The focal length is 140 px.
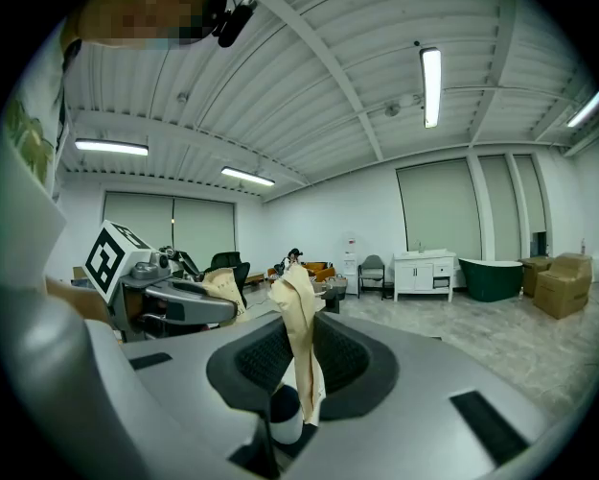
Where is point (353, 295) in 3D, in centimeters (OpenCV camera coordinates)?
(118.4, 122.5, 299.2)

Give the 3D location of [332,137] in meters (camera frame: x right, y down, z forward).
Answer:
(0.589, -1.884, 2.320)

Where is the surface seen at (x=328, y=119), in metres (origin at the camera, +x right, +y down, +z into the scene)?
(0.436, -1.882, 1.866)

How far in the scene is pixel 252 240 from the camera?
4.812 m

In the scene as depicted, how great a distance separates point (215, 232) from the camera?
4027mm

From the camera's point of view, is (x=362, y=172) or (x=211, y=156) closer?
(x=211, y=156)

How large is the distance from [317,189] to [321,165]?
2.407ft

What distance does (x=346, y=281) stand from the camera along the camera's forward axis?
9.421 ft

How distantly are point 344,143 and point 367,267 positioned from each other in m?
2.588

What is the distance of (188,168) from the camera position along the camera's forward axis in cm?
267.7

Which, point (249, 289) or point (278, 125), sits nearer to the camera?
point (278, 125)

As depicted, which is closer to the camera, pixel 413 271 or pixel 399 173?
pixel 413 271

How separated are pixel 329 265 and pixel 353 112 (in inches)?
128.12

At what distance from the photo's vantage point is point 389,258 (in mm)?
2824

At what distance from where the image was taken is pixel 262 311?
108.53 inches

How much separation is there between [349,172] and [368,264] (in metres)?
2.297

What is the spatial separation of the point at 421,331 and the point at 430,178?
294.1 cm

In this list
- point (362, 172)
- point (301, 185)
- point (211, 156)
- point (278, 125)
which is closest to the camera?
point (278, 125)

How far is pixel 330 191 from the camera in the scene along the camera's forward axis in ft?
12.116

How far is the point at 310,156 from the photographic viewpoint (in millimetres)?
2890

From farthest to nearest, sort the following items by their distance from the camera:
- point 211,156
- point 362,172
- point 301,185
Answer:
point 301,185
point 362,172
point 211,156

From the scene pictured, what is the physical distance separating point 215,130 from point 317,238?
3278mm

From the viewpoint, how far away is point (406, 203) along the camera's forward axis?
2637mm
